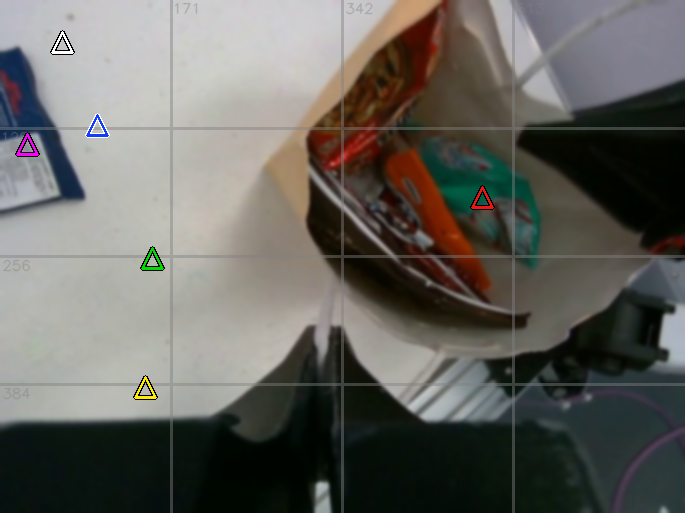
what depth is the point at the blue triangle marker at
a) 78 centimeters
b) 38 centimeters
b
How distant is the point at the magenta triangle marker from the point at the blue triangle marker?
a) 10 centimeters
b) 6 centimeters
b
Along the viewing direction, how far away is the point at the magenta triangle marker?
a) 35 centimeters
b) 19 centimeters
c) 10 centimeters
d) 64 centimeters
a
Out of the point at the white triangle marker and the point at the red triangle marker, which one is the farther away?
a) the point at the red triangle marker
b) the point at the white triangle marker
b
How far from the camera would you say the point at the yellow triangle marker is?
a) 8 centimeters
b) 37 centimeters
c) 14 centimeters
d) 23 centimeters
b
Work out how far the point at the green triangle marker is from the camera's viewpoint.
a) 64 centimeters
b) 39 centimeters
b
